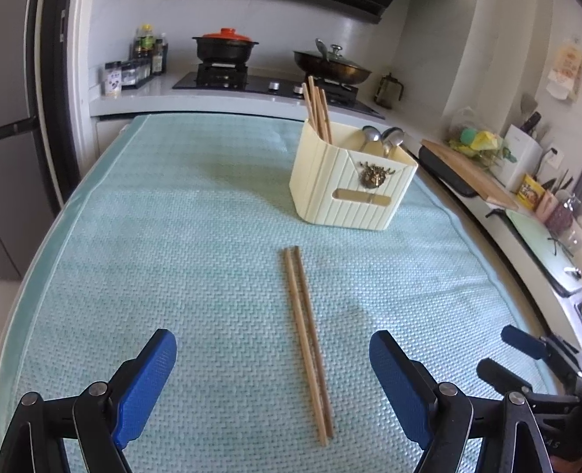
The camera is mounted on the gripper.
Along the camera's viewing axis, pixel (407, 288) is 35 centimeters out.
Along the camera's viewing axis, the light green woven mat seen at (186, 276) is 28 centimeters out.
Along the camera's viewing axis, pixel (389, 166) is 35 centimeters out.
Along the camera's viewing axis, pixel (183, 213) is 36 centimeters out.
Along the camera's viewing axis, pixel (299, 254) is 34 centimeters out.
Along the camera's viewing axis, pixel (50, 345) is 17 centimeters out.
